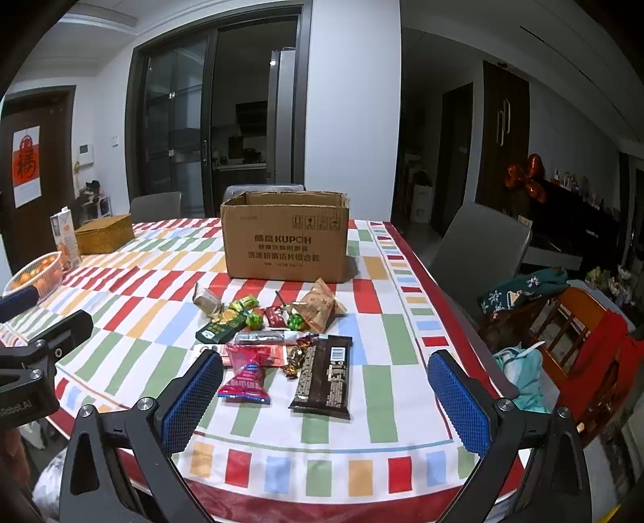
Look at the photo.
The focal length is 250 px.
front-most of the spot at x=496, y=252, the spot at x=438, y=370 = spot at x=438, y=370
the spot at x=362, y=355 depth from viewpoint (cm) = 31.2
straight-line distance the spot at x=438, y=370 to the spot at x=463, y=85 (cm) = 340.7
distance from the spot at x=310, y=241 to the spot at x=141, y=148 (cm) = 211.2
